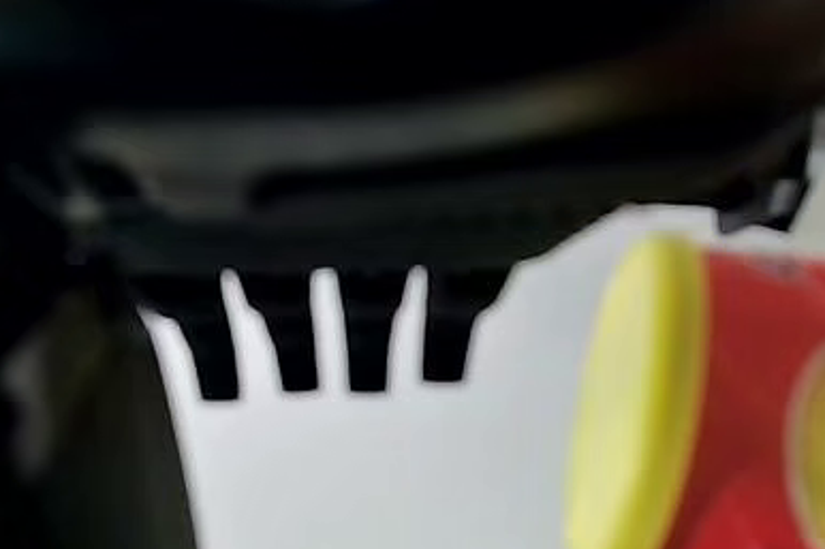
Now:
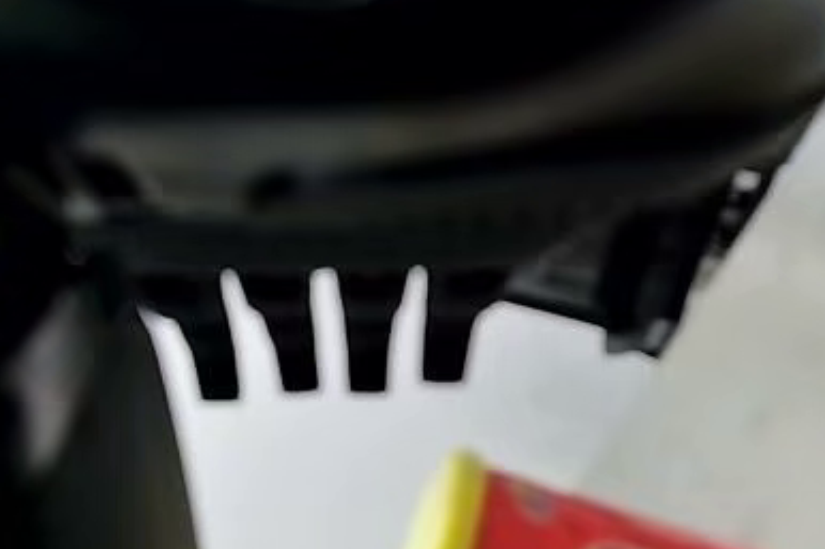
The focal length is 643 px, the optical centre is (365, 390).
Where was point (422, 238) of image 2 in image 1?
on the gripper
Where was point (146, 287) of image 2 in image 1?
on the gripper
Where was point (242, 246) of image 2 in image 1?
on the gripper
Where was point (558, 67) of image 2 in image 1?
on the gripper
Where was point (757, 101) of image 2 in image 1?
on the gripper
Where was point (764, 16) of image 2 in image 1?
on the gripper
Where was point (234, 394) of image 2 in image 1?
on the gripper
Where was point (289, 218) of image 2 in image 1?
on the gripper
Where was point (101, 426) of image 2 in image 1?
on the gripper
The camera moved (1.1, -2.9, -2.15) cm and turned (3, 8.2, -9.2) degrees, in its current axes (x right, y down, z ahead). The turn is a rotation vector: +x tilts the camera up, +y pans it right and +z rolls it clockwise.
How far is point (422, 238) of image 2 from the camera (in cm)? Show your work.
In image 1: it moves with the camera, so can't triangulate
Depth by eye ≈ 7.4 cm
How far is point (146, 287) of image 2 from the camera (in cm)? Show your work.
In image 1: it moves with the camera, so can't triangulate
Depth by eye ≈ 8.2 cm
